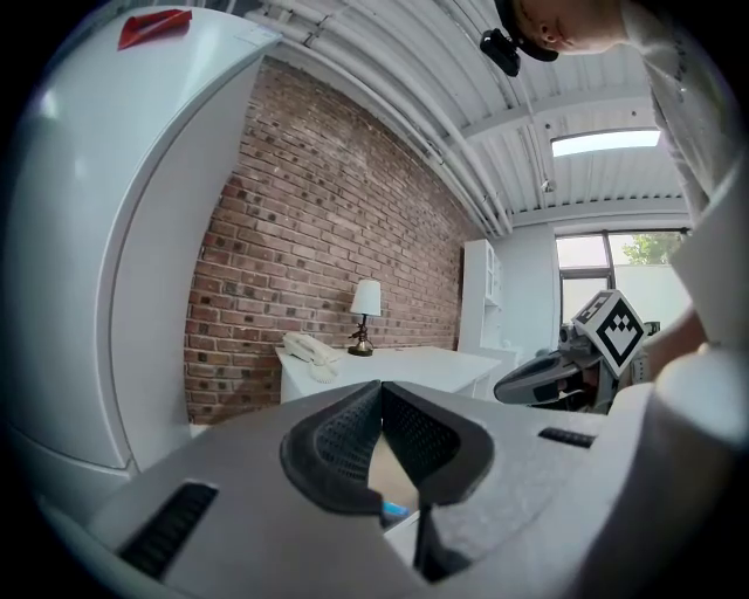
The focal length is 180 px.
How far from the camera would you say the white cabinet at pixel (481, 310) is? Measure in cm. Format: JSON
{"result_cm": 161.5}
